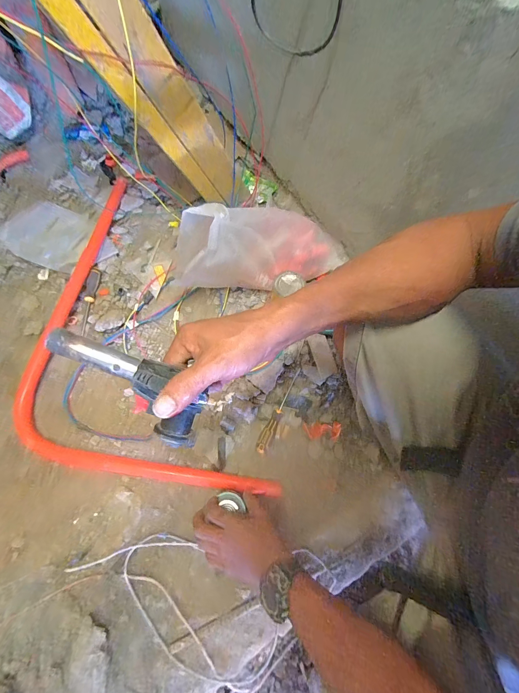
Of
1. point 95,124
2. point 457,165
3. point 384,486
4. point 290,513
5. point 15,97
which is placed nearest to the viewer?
point 457,165

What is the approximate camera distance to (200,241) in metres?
0.68

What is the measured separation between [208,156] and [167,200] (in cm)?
27.3

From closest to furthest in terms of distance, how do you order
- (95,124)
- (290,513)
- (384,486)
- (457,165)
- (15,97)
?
(457,165) → (384,486) → (290,513) → (15,97) → (95,124)

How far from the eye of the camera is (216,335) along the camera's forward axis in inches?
10.32

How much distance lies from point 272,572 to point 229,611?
0.821 feet

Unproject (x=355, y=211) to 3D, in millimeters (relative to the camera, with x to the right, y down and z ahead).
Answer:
(232, -326, 712)

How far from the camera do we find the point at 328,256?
2.546 feet

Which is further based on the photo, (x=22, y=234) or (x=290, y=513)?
(x=22, y=234)

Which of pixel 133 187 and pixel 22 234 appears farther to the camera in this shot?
pixel 133 187

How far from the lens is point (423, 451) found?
0.39m

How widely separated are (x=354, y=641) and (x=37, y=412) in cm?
72.8

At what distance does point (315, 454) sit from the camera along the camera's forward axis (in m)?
0.67

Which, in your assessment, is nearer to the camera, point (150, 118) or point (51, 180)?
point (150, 118)

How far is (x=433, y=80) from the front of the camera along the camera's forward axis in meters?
0.42

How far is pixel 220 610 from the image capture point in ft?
1.83

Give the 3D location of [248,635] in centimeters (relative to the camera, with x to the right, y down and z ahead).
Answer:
(-2.0, 53.8, 55.0)

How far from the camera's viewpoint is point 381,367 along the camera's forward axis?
378mm

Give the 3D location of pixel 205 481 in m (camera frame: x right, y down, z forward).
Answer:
(-0.118, 0.296, 0.647)

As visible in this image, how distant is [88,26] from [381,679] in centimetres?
95.1

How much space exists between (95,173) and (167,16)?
587mm

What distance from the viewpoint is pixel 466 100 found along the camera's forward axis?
1.320ft

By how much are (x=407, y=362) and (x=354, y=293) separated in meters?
0.14
